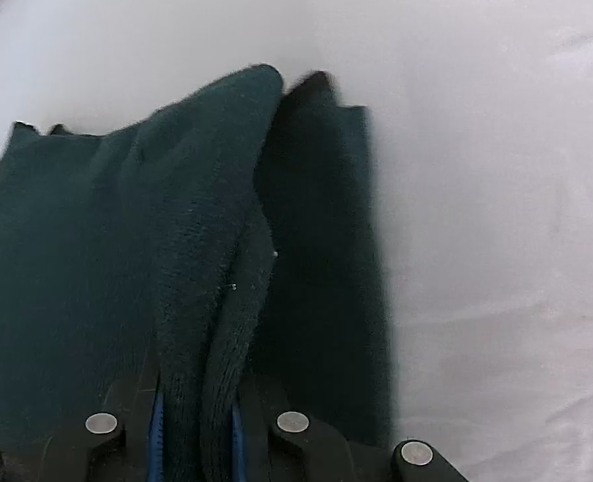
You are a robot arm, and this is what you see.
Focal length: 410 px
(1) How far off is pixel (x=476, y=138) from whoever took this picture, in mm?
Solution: 147 mm
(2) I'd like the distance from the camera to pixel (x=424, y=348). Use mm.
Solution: 132 mm
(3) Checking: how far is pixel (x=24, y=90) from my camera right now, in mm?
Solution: 330 mm
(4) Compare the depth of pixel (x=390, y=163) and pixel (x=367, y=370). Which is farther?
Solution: Pixel (x=390, y=163)
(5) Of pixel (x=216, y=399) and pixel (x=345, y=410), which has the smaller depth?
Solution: Pixel (x=216, y=399)
